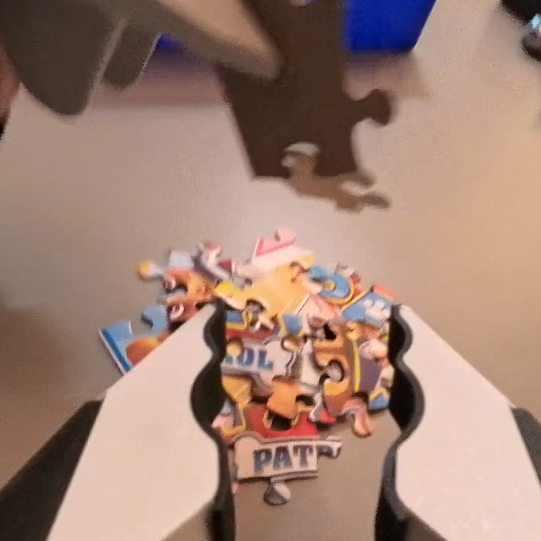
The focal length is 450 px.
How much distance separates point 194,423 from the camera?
0.084 meters

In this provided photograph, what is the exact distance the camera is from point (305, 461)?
18.9 centimetres

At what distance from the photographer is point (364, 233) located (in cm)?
28.7

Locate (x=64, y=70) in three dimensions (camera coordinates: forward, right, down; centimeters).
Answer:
(14.2, -5.6, -5.2)

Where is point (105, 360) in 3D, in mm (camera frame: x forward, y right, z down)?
(215, -76, 46)

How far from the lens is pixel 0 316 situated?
0.739ft

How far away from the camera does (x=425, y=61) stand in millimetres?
433

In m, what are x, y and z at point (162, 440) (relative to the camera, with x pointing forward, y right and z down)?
(0.080, -0.019, 0.032)

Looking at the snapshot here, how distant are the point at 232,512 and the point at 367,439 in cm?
14.5

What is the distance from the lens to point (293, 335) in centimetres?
21.9

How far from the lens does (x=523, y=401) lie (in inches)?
8.65

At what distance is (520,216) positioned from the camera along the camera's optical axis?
315 millimetres

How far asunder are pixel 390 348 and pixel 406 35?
381 millimetres

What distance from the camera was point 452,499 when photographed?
2.52 inches
